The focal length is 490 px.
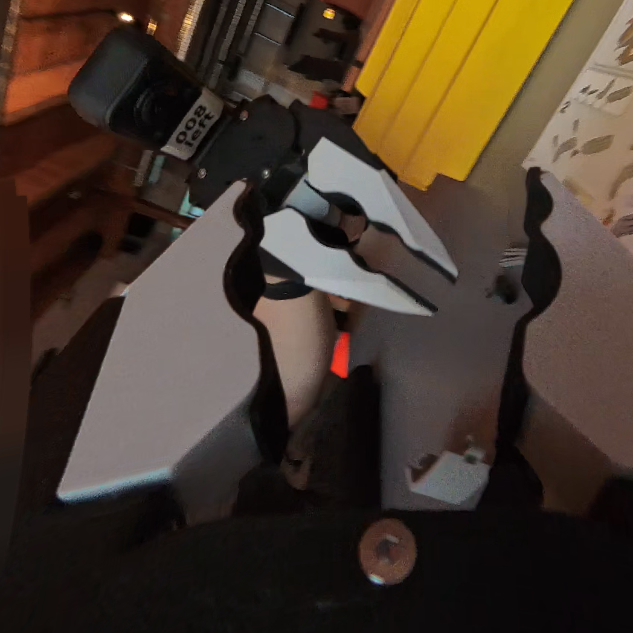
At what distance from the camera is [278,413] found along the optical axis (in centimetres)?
8.8

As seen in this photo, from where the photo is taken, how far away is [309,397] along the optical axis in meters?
0.475

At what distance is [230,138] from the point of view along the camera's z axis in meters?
0.270

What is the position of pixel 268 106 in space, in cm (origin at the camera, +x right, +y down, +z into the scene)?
(-2.6, -12.0, 26.2)

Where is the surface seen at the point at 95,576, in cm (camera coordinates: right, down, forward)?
(-2.2, 2.6, 6.3)

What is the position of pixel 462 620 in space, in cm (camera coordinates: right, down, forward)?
(1.4, 2.7, 5.1)

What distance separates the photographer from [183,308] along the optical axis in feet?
0.302

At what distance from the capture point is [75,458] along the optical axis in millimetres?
74

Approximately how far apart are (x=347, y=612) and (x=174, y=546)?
19 mm

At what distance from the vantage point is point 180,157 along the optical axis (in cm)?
26.9

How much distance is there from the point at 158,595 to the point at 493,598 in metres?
0.032

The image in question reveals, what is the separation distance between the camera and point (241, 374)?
0.080 meters

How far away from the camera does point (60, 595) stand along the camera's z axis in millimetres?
63

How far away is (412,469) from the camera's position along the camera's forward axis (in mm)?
247
